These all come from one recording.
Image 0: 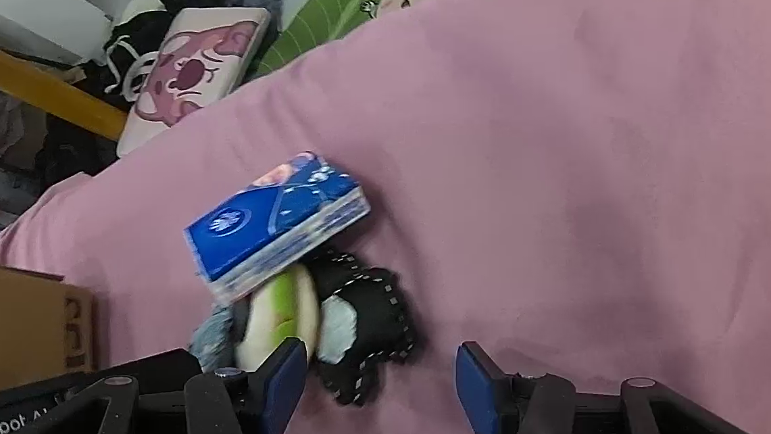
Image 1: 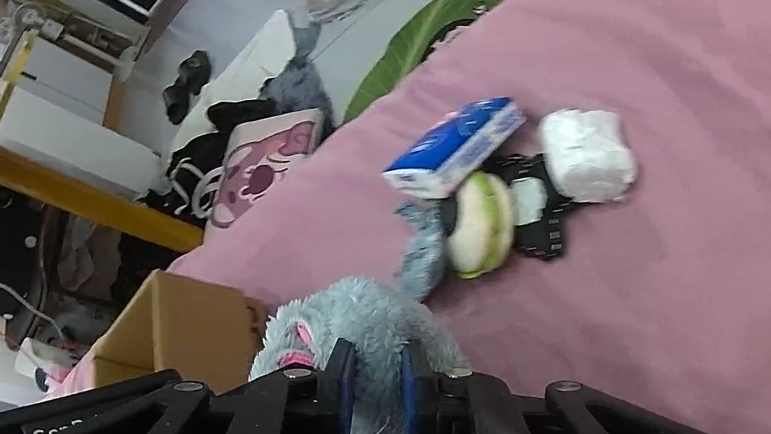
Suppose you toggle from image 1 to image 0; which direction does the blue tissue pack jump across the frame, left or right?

left

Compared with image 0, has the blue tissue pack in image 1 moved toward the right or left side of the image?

right

